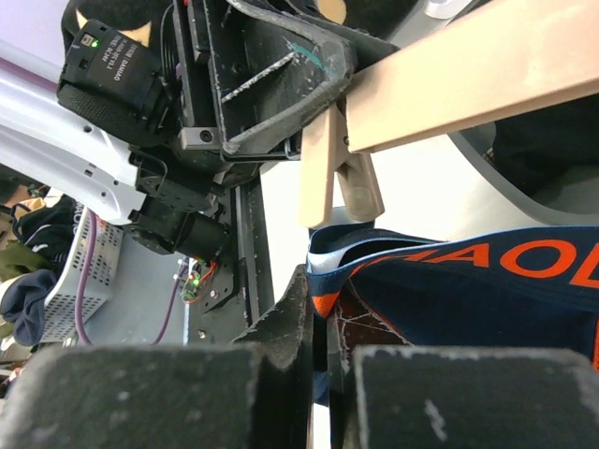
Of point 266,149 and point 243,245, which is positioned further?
point 243,245

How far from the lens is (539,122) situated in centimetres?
27.8

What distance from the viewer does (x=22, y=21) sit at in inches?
25.11

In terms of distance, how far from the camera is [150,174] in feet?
1.051

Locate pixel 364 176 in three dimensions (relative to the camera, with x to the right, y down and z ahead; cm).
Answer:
(2.6, -1.9, 16.0)

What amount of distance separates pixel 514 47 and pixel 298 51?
83 millimetres

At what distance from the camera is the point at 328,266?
115 millimetres

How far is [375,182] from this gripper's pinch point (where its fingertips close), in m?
0.043

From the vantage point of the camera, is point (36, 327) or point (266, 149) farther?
point (36, 327)

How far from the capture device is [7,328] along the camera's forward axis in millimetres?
777

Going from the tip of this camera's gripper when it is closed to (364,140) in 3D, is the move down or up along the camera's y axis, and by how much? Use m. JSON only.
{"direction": "up", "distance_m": 0.046}

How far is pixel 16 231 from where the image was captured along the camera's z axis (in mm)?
845

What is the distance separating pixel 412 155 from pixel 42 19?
0.609m

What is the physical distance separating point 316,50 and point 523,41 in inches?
2.78

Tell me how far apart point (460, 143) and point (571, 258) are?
187mm

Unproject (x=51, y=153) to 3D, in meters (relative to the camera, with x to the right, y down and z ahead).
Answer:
(-0.241, -0.069, 0.409)

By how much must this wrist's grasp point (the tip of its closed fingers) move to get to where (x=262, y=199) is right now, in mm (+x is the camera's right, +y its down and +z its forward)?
(-59, -52, 430)

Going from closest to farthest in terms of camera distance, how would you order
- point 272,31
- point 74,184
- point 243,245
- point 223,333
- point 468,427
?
point 468,427, point 272,31, point 74,184, point 223,333, point 243,245

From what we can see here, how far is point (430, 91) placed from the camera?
0.115m

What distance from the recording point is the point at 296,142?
7.23 inches

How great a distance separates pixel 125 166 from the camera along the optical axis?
1.052 ft

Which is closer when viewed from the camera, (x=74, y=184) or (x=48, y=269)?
(x=74, y=184)

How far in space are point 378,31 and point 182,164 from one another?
32.7 centimetres

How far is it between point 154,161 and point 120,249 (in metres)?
0.633

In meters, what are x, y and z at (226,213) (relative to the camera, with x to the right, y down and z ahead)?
(-0.110, -0.016, 0.622)

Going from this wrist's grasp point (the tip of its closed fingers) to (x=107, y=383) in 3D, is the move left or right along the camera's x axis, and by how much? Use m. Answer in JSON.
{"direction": "left", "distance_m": 0.024}

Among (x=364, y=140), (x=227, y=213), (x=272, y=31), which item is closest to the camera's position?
(x=364, y=140)
